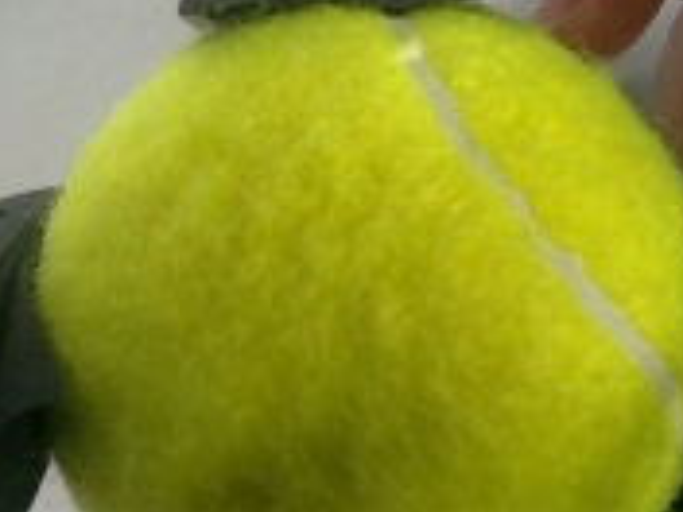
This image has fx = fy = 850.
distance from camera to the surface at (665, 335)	6 cm
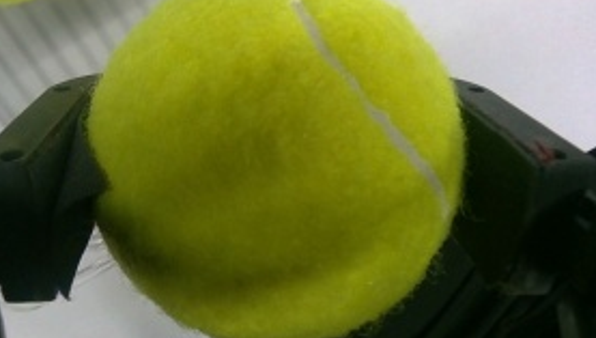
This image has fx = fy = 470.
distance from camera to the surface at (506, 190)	8 cm
